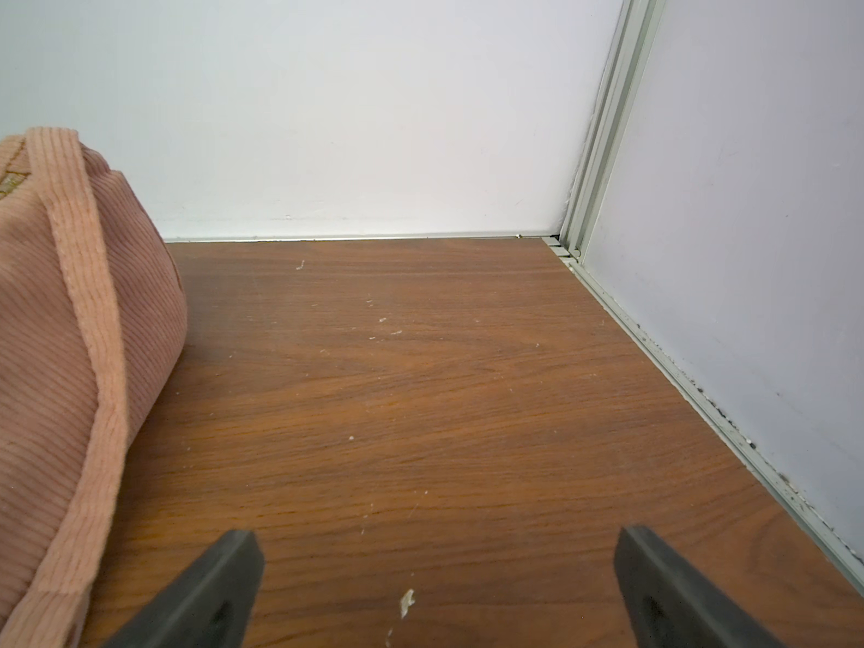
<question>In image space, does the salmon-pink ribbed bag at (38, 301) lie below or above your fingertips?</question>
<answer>Above</answer>
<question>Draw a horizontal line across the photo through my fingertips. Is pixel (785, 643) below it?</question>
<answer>Yes</answer>
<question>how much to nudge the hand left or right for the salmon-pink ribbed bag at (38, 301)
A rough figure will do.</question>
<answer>Left 18 cm</answer>
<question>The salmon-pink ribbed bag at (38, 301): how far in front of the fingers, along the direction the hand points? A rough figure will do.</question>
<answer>9 cm</answer>
